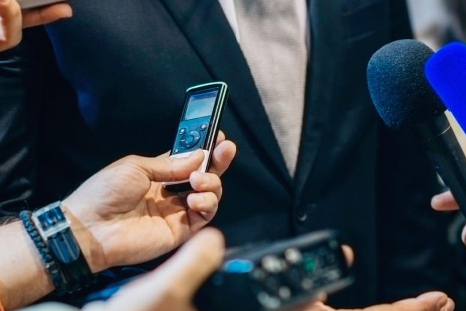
distance camera the point at column 155, row 108
[m] No need to be exact. Number only.
1.06
distance camera the point at column 131, row 178
[m] No need to be exact. Number only.
0.95
Q: distance between the black foam microphone at column 433, row 131 and the wristwatch at column 63, row 246 (m)? No need to be exact. Number only.
0.32
What is the distance between the camera and the black foam microphone at column 433, row 131 (m)? No need to be exact. Number only.
0.91
Estimate the camera's range to the wristwatch at column 63, row 246. [m] No need to be exact. Number only.
0.92
The point at column 228, row 298 vs the point at column 354, row 101: is the first one farther from the camera?
No.
Please estimate how far the point at column 131, row 178 lies from the point at column 228, row 298. [m] No need to be exact. Number only.
0.27
